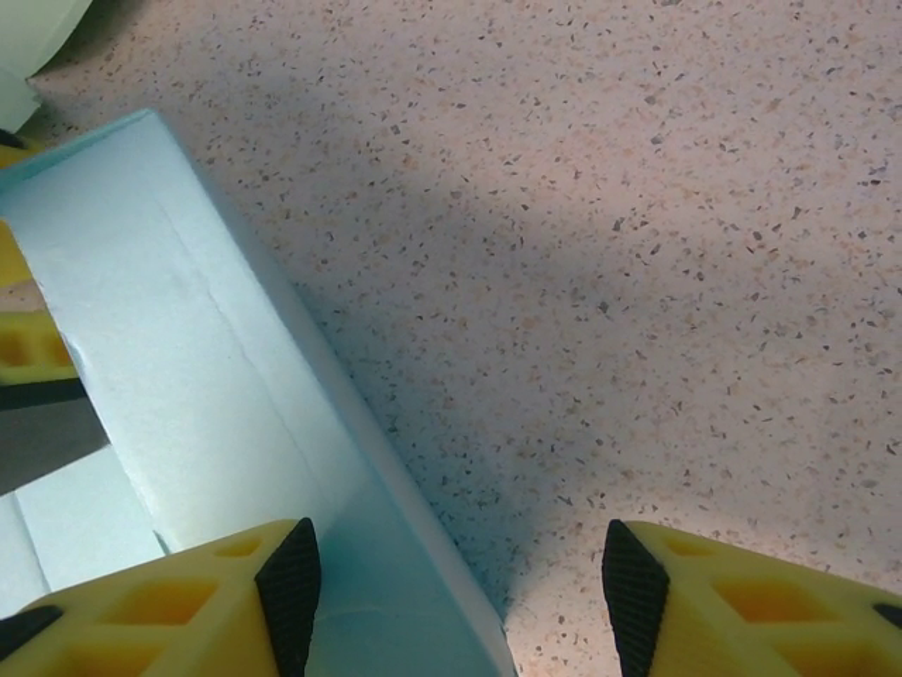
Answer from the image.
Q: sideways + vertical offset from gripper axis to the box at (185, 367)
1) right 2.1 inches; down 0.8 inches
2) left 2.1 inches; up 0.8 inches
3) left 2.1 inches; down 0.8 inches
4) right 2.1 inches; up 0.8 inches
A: 2
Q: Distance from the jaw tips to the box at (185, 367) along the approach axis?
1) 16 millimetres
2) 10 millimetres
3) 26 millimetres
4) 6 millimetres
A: 3
